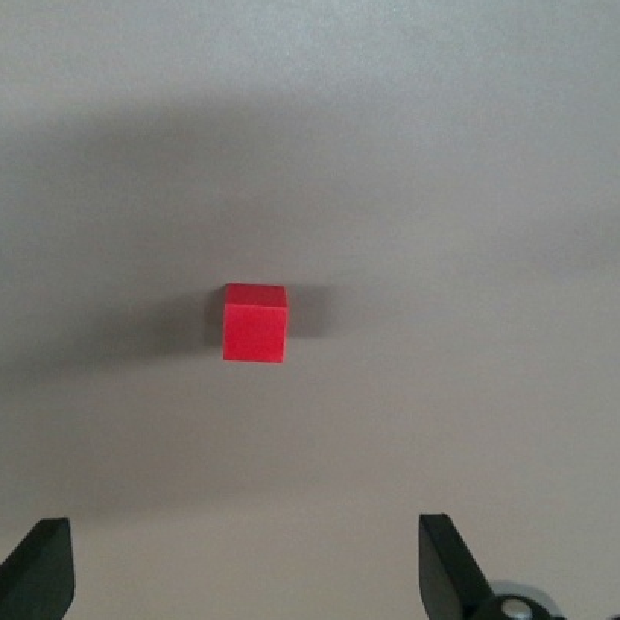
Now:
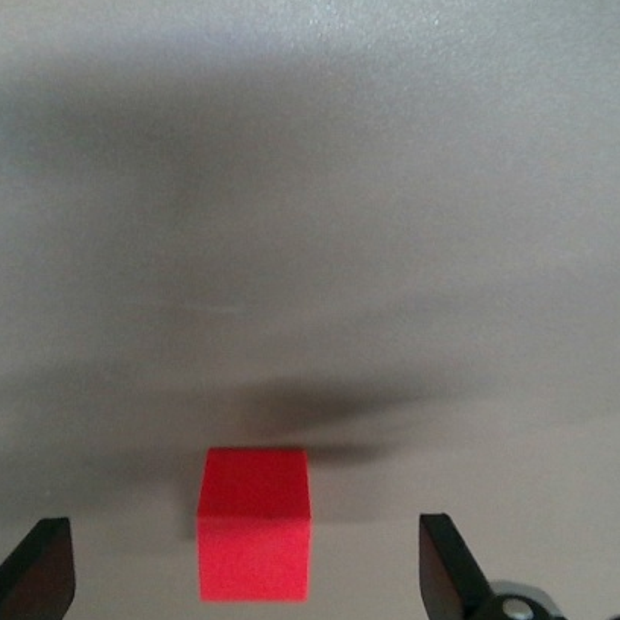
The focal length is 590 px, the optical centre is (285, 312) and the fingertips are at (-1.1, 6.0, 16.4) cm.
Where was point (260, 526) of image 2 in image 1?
[259, 311]
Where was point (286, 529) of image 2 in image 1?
[274, 313]
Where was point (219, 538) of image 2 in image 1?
[235, 317]
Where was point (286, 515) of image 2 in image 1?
[274, 305]
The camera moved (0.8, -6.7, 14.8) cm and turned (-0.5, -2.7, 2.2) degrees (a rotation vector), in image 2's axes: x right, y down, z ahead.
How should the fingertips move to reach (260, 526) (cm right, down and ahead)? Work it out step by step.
Match in image 1: (259, 311)
Lens distortion: small
With the camera's turn undone = (259, 311) rotated by (0.5, 2.7, -2.2) degrees = (287, 306)
Parallax in y = 306 − 526 = -220 px
Pixels from centre = 306 − 312 = -6 px
Depth = (focal length × move down − pixels from centre × move ahead) ÷ parallax = (590 × (-6.7) − (-6) × 14.8) ÷ (-220) = (-3953 − (-88.8)) ÷ (-220) = -3864.2 ÷ (-220) = 17.6 cm
Right of the camera = (x − centre x) × depth ÷ focal length = (260 − 285) × 17.6 ÷ 590 = -0.7 cm
Down from the camera = (y − centre y) × depth ÷ focal length = (526 − 312) × 17.6 ÷ 590 = 6.4 cm
Offset = (right, down, depth) − fingertips = (-0.7, 6.4, 17.6) − (-1.1, 6.0, 16.4) = (0.4, 0.4, 1.2) cm
Would closing now pinch that exact spot? maybe
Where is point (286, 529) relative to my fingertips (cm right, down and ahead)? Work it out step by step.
Match in image 1: (274, 313)
Lens distortion: small
With the camera's turn undone = (274, 313) rotated by (0.5, 2.7, -2.2) degrees = (302, 308)
Parallax in y = 308 − 529 = -221 px
Pixels from centre = 308 − 312 = -4 px
Depth = (focal length × move down − pixels from centre × move ahead) ÷ parallax = (590 × (-6.7) − (-4) × 14.8) ÷ (-221) = (-3953 − (-59.2)) ÷ (-221) = -3893.8 ÷ (-221) = 17.6 cm
Right of the camera = (x − centre x) × depth ÷ focal length = (286 − 285) × 17.6 ÷ 590 = 0.0 cm
Down from the camera = (y − centre y) × depth ÷ focal length = (529 − 312) × 17.6 ÷ 590 = 6.5 cm
Offset = (right, down, depth) − fingertips = (0.0, 6.5, 17.6) − (-1.1, 6.0, 16.4) = (1.1, 0.5, 1.2) cm
Would closing now pinch that exact spot? maybe
